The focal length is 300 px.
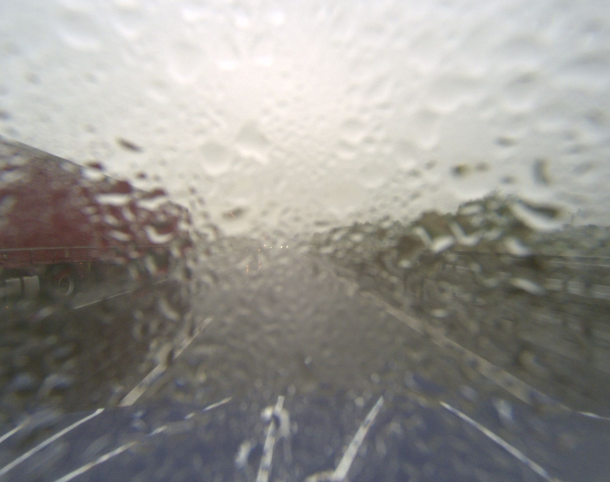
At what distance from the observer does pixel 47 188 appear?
23.9 feet

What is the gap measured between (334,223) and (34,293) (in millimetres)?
7749

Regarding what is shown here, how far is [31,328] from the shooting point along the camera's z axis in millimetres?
5950

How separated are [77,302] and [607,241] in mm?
37693

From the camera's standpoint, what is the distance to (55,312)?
6.76 meters

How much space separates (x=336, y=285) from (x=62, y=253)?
8.61 metres

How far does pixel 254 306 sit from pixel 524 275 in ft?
18.8

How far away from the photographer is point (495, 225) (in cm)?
6044

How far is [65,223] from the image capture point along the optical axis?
7.80 meters

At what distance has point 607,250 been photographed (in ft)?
92.4

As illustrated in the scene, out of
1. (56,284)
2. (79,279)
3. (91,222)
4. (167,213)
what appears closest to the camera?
(56,284)

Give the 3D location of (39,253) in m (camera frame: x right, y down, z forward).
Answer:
(-6.51, 0.30, 6.88)

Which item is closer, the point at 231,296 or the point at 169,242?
the point at 231,296

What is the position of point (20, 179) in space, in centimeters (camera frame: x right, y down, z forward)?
(-657, -141, 647)

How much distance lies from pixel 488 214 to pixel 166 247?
7202 centimetres

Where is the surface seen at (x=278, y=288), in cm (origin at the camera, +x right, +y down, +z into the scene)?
(-94, 161, 1017)

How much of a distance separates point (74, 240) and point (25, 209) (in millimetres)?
1812

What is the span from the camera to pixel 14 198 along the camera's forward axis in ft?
20.4

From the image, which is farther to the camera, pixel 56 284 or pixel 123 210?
pixel 123 210

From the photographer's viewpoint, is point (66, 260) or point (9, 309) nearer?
point (9, 309)

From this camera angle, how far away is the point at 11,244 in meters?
6.12

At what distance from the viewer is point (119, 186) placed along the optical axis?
35.2 ft

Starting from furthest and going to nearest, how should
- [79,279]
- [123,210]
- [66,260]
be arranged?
[123,210] → [79,279] → [66,260]
